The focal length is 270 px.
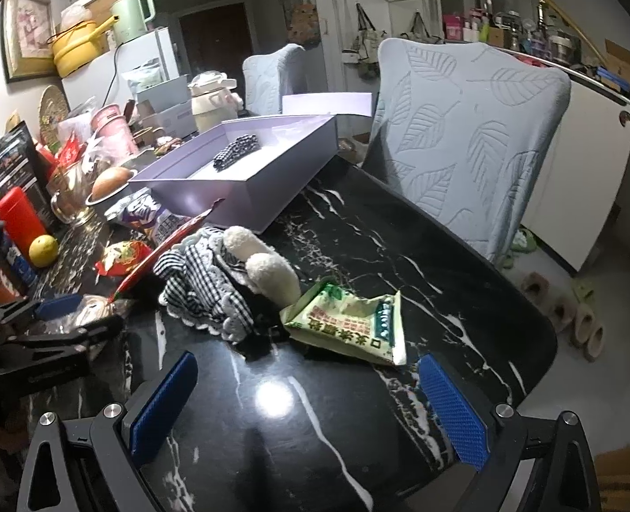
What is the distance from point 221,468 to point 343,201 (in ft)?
0.862

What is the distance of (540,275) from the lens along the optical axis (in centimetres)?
103.0

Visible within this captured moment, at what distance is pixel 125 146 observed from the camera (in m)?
0.463

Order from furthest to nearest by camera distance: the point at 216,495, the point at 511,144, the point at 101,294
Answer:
the point at 511,144
the point at 101,294
the point at 216,495

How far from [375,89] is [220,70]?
2412 millimetres

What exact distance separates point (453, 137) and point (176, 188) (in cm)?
46.4

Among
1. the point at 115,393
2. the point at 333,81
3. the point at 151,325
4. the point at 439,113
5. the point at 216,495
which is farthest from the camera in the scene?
the point at 333,81

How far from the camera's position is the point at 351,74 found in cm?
176.2

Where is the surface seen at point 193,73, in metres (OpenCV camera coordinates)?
(-1.641, -2.540, 2.855)

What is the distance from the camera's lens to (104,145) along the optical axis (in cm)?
39.8

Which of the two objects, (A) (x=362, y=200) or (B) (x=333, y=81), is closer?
(A) (x=362, y=200)

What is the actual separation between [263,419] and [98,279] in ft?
0.864

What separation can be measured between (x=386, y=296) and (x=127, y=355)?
8.08 inches

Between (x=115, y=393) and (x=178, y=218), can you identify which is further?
(x=178, y=218)

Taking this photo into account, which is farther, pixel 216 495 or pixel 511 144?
pixel 511 144

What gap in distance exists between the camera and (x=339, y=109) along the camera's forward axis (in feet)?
1.804

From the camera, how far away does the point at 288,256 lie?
0.232 m

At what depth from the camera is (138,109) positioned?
22.11 inches

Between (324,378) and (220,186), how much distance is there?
188 millimetres

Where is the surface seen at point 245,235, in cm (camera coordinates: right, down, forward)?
(-4.1, -1.2, 15.6)

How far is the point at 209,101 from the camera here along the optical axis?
0.482 m

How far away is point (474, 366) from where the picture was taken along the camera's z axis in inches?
5.45

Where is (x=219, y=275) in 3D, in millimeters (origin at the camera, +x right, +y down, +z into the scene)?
(-57, 11, 156)
